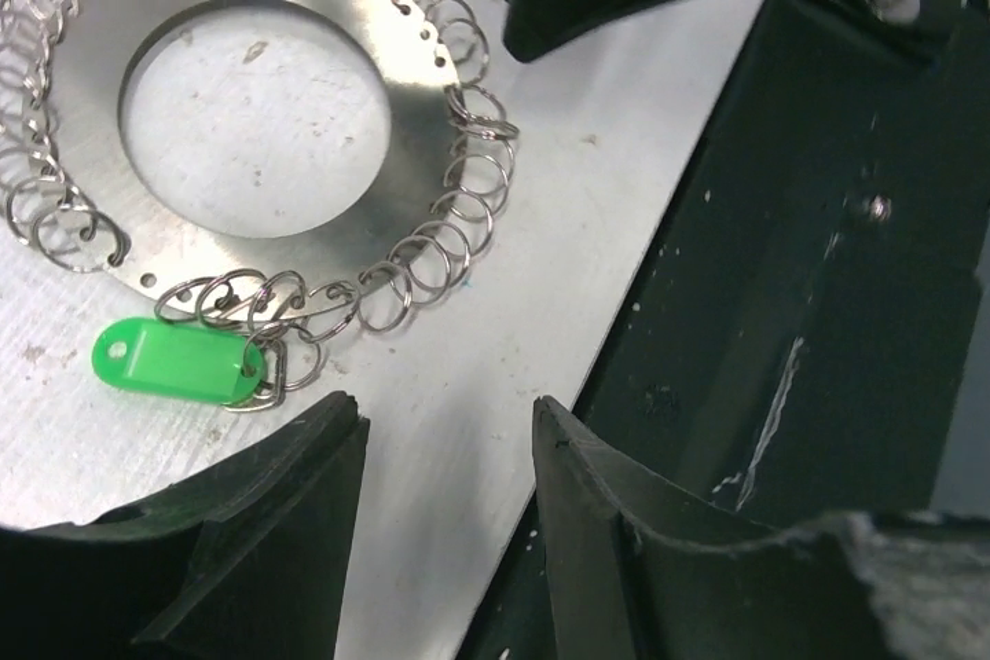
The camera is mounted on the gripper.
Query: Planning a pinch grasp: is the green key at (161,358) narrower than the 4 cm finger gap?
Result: Yes.
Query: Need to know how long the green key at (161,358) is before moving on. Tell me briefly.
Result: About 5.0 cm, I think.
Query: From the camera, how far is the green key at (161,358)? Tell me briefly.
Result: 17.4 cm or so.
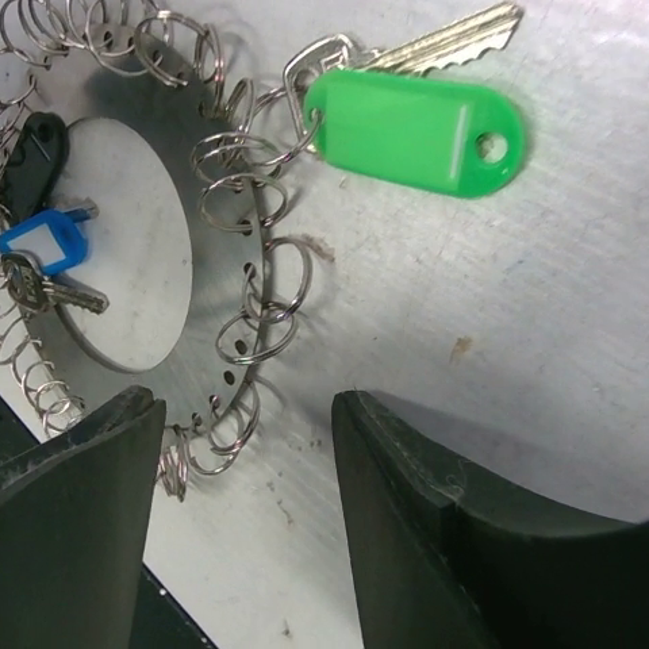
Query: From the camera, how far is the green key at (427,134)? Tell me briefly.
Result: 11.9 cm or so.
